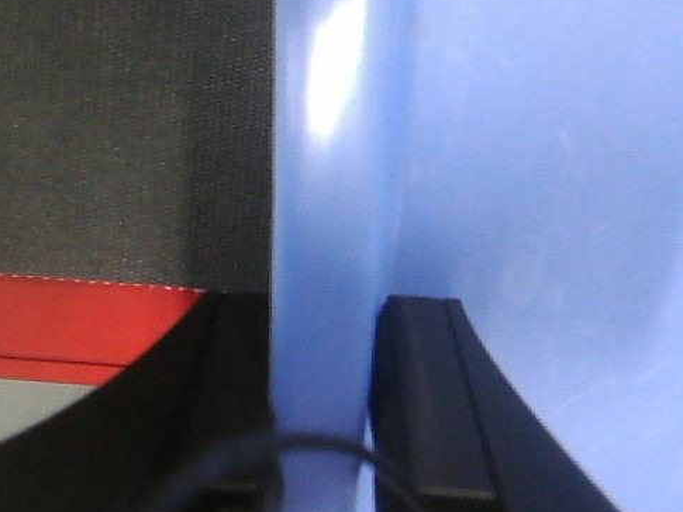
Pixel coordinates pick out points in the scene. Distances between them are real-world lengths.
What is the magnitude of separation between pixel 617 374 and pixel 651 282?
19mm

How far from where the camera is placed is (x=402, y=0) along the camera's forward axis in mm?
118

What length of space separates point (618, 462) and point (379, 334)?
0.218 ft

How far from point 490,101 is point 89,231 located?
0.391ft

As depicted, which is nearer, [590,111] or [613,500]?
[590,111]

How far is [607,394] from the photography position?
0.14 meters

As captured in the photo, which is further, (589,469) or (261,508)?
(589,469)

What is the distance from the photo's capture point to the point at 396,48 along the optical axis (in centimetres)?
12.1

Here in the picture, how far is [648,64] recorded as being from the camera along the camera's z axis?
0.11 metres

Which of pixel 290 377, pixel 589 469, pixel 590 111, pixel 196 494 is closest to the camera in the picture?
pixel 196 494

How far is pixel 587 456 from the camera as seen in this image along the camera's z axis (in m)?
0.14

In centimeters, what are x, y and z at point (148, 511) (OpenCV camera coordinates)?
(-1.7, 2.3, 6.5)

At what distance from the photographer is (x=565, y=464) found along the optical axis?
0.251 feet

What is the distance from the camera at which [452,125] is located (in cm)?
11.7

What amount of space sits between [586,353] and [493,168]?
40 millimetres

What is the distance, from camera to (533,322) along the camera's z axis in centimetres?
13.1

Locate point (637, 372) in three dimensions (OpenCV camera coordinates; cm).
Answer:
(5.5, 2.1, 13.6)

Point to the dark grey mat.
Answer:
[65,71]
